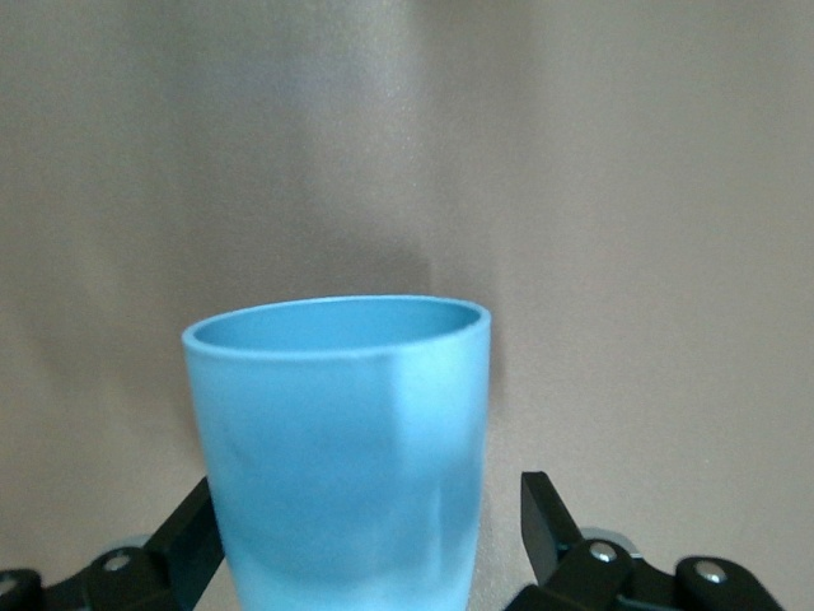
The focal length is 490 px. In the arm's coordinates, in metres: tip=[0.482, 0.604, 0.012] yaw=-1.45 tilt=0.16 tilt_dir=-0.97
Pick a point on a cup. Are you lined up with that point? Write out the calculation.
Cup: at (340, 406)
Where the gripper would land: (377, 486)
Gap right in the image ≈ -0.012 m
Gap up in the image ≈ 0.042 m
Image right, in the arm's axes = (cos(yaw), sin(yaw)) = (cos(-1.45), sin(-1.45)) = (0.121, -0.993)
Image up, in the arm's axes = (-sin(yaw), cos(yaw)) = (0.993, 0.121)
Move = gap right · image right + gap up · image up = -0.012 · (0.121, -0.993) + 0.042 · (0.993, 0.121) = (0.040, 0.017) m
Target = tip + move = (0.482, 0.604) + (0.040, 0.017) = (0.522, 0.621) m
Length of the move = √(0.040² + 0.017²) = 0.043 m
Lined up (within 0.02 m)? 0.043 ≥ 0.02, so no
